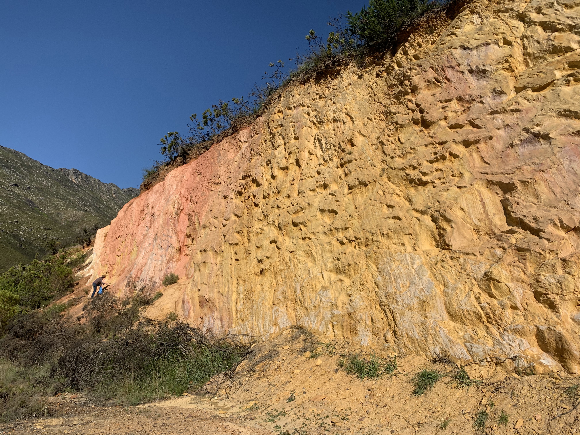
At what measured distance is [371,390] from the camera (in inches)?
199

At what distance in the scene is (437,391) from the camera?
4555mm

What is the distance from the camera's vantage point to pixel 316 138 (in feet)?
29.0

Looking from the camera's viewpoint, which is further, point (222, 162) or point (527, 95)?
point (222, 162)

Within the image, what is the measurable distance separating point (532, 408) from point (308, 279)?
4.14m

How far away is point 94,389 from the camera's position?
277 inches

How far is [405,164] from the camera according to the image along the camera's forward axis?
6773mm

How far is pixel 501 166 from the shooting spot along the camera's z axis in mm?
5582

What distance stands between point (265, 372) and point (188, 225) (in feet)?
26.8

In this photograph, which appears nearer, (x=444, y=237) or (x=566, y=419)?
(x=566, y=419)

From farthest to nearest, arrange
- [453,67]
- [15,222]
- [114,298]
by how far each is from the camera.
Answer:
[15,222]
[114,298]
[453,67]

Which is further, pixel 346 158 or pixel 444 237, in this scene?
pixel 346 158

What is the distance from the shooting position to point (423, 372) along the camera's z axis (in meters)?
4.86

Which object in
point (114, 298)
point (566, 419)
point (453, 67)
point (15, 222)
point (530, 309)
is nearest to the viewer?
point (566, 419)

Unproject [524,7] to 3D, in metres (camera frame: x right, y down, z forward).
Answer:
(4.33, -3.87, 6.69)

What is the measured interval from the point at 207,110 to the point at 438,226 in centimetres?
1269

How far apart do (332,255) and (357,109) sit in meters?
3.55

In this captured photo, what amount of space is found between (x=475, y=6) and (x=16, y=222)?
156 feet

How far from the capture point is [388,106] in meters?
7.77

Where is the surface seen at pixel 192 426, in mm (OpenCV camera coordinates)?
(-1337, 2875, 4988)

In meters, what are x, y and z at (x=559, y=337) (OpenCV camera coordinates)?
(3.11, 1.38, 4.18)

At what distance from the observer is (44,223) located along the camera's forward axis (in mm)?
43750

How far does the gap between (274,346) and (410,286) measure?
9.65 feet
